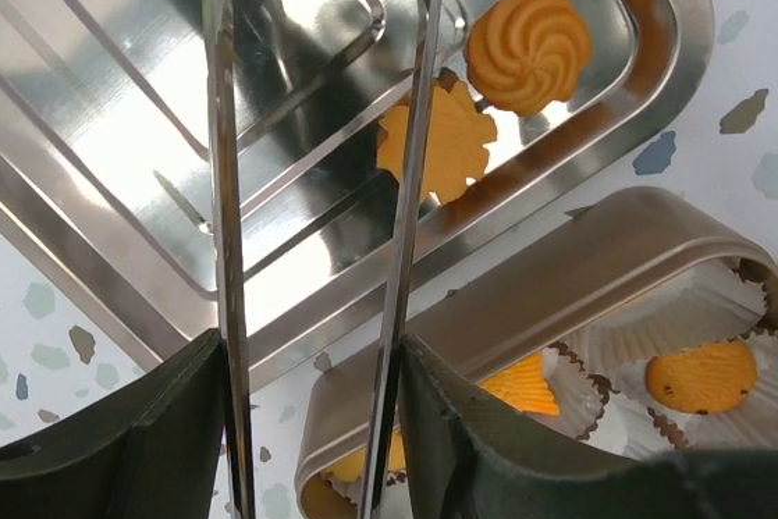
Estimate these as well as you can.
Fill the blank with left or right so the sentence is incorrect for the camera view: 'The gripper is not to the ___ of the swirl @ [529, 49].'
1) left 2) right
1
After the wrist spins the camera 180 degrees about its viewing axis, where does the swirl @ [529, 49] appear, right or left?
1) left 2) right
1
